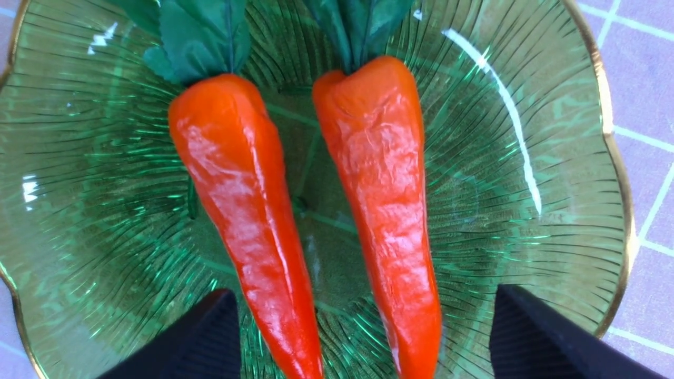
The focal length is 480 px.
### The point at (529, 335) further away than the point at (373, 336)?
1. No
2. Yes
1.

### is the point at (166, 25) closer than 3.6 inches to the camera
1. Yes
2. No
2.

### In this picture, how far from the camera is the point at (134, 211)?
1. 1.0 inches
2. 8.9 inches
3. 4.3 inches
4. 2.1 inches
2.

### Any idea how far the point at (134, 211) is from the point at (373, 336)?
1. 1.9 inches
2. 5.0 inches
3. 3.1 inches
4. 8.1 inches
2.

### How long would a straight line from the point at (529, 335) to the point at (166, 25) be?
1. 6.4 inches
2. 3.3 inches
1.

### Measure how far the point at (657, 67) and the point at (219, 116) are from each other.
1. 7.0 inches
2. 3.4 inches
1.

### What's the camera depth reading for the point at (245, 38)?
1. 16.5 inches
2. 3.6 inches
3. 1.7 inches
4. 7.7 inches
4.

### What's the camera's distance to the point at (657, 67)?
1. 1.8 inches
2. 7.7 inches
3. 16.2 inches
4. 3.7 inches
2.

